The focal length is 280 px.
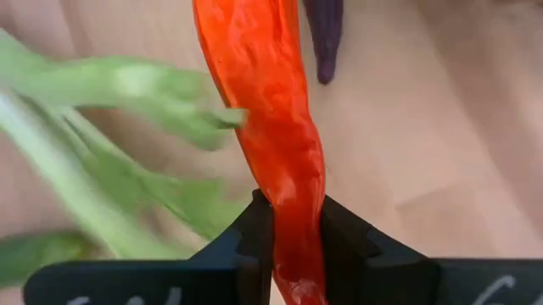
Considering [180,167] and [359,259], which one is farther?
[180,167]

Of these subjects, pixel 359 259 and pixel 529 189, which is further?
pixel 529 189

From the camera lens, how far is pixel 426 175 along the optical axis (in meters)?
0.185

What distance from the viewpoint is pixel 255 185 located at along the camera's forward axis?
20.1 centimetres

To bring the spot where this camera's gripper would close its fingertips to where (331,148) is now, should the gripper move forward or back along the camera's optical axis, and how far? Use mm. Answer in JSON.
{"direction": "forward", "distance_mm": 87}

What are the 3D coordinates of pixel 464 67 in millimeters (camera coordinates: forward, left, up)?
(185, -134, 59)

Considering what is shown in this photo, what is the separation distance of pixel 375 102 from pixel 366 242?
150 millimetres

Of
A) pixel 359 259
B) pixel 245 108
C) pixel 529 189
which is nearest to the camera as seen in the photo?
pixel 359 259

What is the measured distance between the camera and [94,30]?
0.749ft

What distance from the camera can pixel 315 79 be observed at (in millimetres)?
199

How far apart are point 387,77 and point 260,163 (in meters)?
0.145

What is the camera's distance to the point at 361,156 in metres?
0.193

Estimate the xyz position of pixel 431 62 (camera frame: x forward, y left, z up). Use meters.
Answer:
(0.188, -0.113, 0.063)

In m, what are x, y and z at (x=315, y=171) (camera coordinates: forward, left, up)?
(0.089, -0.015, -0.006)

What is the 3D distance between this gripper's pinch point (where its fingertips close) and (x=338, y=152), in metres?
0.097

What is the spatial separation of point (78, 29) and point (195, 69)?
0.113 metres

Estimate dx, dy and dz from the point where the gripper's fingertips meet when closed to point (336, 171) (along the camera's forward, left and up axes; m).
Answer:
(0.085, -0.038, 0.006)

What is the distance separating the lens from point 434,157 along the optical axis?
185 millimetres

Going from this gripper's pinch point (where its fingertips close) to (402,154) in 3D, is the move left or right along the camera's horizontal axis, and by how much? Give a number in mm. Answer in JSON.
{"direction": "right", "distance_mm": 82}

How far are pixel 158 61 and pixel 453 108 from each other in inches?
8.68

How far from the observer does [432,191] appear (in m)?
0.184

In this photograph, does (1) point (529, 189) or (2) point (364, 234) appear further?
(1) point (529, 189)

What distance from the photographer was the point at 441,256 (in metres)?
0.182

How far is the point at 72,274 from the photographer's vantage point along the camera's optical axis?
0.034 metres

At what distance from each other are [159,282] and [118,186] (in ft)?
0.639

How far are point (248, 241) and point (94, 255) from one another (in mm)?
196

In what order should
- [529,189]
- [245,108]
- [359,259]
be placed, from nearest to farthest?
[359,259]
[245,108]
[529,189]
